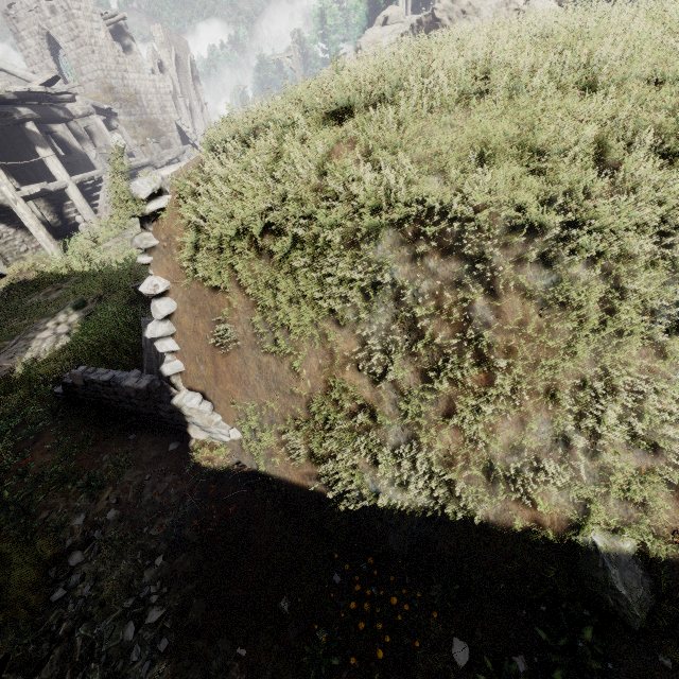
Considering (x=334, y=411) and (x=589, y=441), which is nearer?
(x=589, y=441)

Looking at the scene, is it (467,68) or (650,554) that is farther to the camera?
(467,68)

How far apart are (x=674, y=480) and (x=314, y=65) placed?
8676 centimetres

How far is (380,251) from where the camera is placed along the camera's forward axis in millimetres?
2768

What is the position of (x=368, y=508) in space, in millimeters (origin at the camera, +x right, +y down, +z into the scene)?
(260, 1508, 3025)

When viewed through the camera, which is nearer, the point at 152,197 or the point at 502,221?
the point at 502,221

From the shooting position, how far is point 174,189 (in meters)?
3.45

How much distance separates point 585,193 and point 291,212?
2.14m

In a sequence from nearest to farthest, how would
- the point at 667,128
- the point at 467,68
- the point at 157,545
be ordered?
the point at 667,128
the point at 467,68
the point at 157,545

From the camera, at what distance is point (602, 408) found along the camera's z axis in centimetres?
220

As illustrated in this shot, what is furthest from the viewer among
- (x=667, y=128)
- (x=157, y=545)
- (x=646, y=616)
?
(x=157, y=545)

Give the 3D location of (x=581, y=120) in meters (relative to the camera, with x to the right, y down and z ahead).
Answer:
(1.72, -1.55, 2.41)

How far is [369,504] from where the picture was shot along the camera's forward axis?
2918mm

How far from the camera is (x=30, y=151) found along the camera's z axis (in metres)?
13.6

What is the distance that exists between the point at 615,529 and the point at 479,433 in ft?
3.38

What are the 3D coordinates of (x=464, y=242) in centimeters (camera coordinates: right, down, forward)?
(93, -72, 253)

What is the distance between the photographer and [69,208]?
1449 centimetres

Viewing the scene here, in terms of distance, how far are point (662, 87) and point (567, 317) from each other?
172 centimetres

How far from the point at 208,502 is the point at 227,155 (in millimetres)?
3731

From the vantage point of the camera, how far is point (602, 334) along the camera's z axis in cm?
231

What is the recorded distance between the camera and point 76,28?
2073cm

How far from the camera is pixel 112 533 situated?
3.77 meters

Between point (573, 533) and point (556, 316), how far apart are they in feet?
4.93
